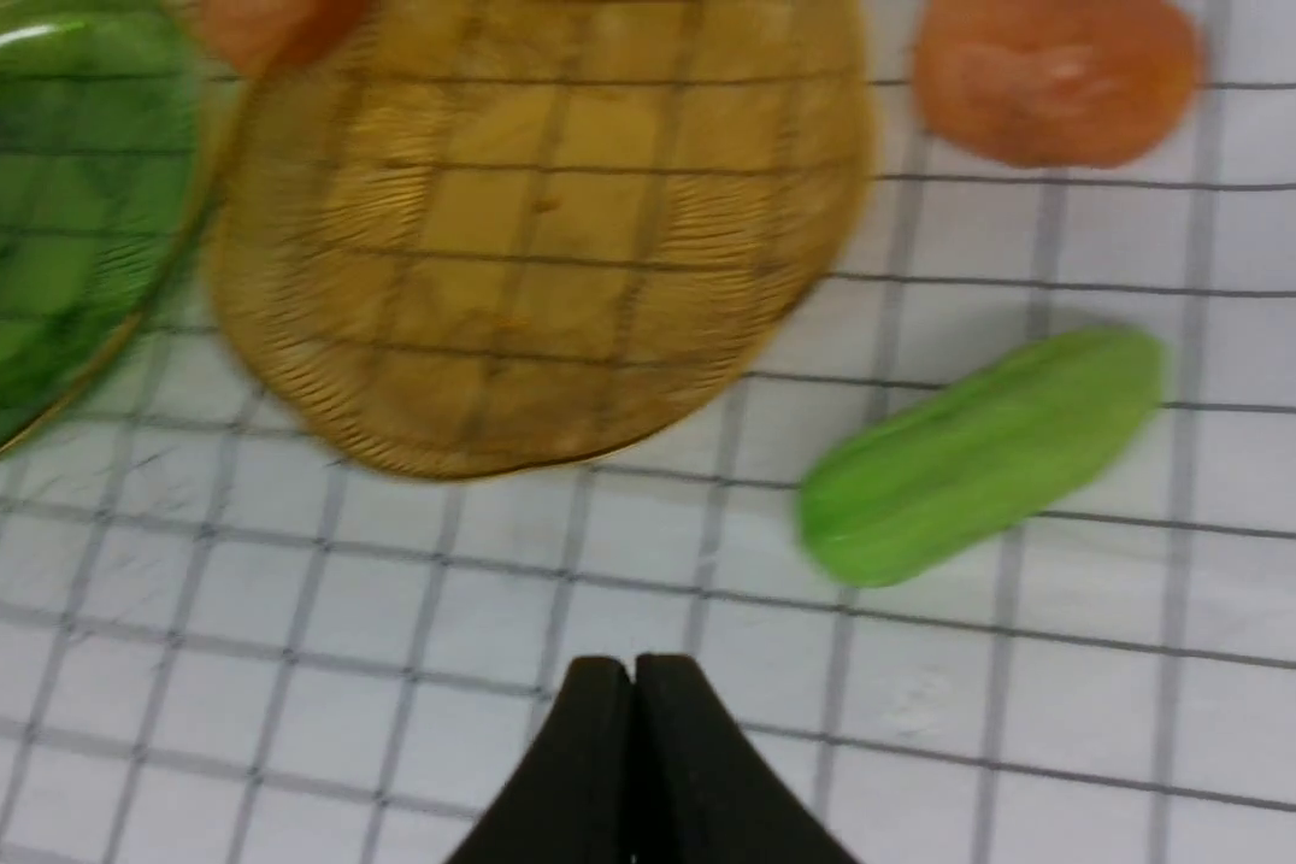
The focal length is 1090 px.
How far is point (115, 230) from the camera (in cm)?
47.5
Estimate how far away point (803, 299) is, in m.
0.399
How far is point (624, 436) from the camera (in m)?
0.384
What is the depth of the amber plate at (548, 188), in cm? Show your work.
Physical span ~ 24.7 cm
Edges: (212, 239), (844, 239)
Span in the image = 844 - 212 = 632 px
Depth = focal length * physical span / span in the image = 1090 * 24.7 / 632 = 42.6 cm
